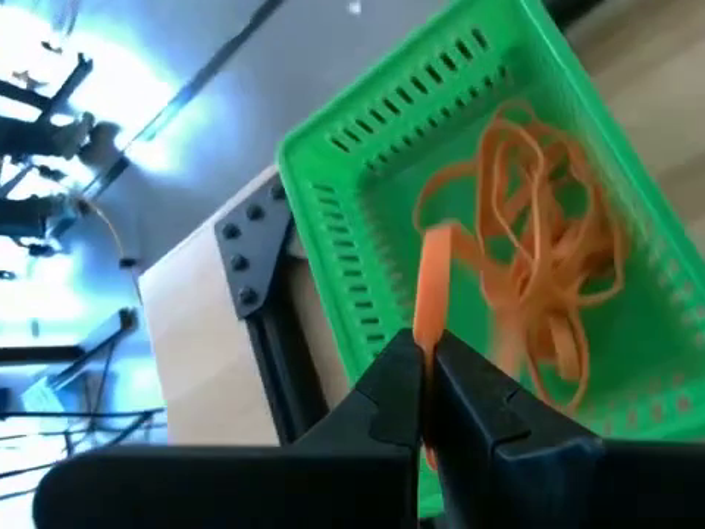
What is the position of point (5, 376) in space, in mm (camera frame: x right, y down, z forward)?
(-1831, 595, 2606)

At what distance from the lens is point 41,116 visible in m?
2.571

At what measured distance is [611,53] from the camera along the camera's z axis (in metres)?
0.180

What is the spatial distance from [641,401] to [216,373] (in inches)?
9.10

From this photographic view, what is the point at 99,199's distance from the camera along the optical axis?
7.442ft

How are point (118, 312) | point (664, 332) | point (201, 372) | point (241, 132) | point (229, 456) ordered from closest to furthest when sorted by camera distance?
point (229, 456)
point (664, 332)
point (201, 372)
point (241, 132)
point (118, 312)

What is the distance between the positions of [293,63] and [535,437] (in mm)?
1664

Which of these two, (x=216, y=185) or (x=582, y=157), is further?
(x=216, y=185)

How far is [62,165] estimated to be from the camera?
2507 mm

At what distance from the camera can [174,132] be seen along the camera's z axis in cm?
194.5

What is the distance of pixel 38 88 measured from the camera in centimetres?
274.9

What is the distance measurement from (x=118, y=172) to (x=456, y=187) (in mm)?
2289

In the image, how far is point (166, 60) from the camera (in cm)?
203.2

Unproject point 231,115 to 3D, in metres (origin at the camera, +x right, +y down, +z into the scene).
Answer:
(-0.429, -0.533, 1.731)

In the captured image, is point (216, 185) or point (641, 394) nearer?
point (641, 394)

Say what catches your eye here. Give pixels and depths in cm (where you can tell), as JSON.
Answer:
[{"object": "green basket", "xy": [351, 193], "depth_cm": 22.1}, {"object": "orange rubber band", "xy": [434, 296]}]

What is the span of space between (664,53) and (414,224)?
0.381 feet

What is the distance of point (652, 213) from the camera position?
0.389ft
